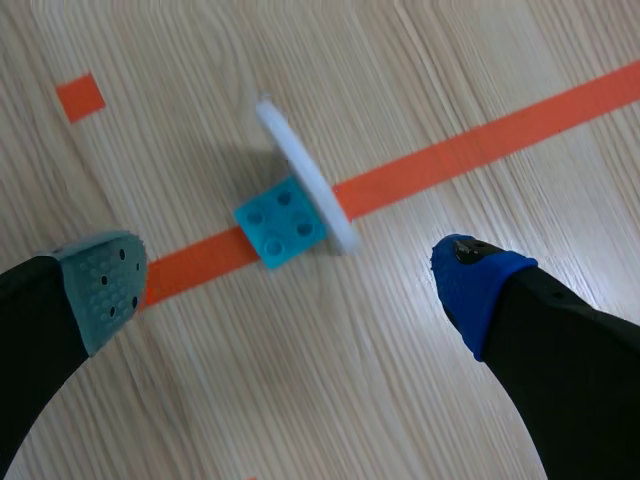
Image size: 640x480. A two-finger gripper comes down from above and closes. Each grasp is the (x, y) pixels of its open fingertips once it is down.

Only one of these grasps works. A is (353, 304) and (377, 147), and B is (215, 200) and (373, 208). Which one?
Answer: B

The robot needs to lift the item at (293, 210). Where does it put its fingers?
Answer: [[226, 245], [350, 184]]

